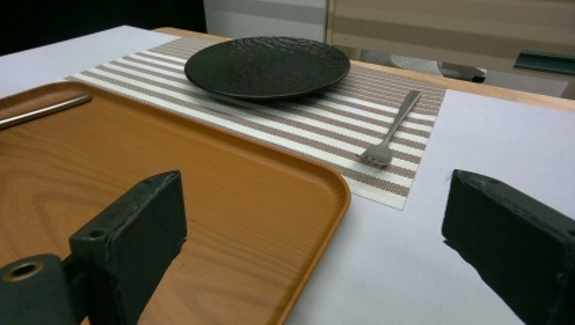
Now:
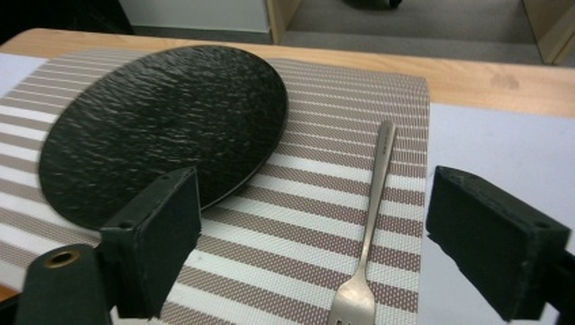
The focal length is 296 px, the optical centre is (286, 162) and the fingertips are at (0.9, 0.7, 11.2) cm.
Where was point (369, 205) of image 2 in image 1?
[394, 119]
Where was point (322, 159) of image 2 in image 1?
[364, 99]
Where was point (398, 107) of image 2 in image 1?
[423, 88]
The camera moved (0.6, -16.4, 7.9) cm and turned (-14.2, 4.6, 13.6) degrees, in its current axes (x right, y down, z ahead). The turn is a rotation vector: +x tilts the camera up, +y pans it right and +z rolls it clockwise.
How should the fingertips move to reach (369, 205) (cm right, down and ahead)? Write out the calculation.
Match in image 1: (394, 119)
Lens distortion: small
Corrected for the turn = (394, 119) rotated by (14.2, -4.6, -13.6) degrees = (353, 19)
Parallax in y = 19 - 205 = -186 px
Pixels from centre = 19 - 162 = -143 px
Depth = (focal length * move down - pixels from centre * move ahead) / parallax = (296 * (-16.4) - (-143) * 7.9) / (-186) = (-4854.4 - (-1129.7)) / (-186) = -3724.7 / (-186) = 20.0 cm
Right of the camera = (x - centre x) * depth / focal length = (369 - 286) * 20.0 / 296 = 5.6 cm
Down from the camera = (y - centre y) * depth / focal length = (205 - 162) * 20.0 / 296 = 2.9 cm
From the fingertips = (right, down, depth) - fingertips = (5.6, 2.9, 20.0) - (0.9, 0.7, 11.2) = (4.7, 2.2, 8.8) cm
Would the fingertips close on that exact spot? no
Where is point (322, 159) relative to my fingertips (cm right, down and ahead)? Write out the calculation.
Match in image 1: (364, 99)
Lens distortion: small
Corrected for the turn = (364, 99) rotated by (14.2, -4.6, -13.6) degrees = (318, 3)
Parallax in y = 3 - 159 = -156 px
Pixels from centre = 3 - 162 = -159 px
Depth = (focal length * move down - pixels from centre * move ahead) / parallax = (296 * (-16.4) - (-159) * 7.9) / (-156) = (-4854.4 - (-1256.1)) / (-156) = -3598.3 / (-156) = 23.1 cm
Right of the camera = (x - centre x) * depth / focal length = (322 - 286) * 23.1 / 296 = 2.8 cm
Down from the camera = (y - centre y) * depth / focal length = (159 - 162) * 23.1 / 296 = -0.2 cm
From the fingertips = (right, down, depth) - fingertips = (2.8, -0.2, 23.1) - (0.9, 0.7, 11.2) = (1.9, -0.9, 11.9) cm
Would the fingertips close on that exact spot? no
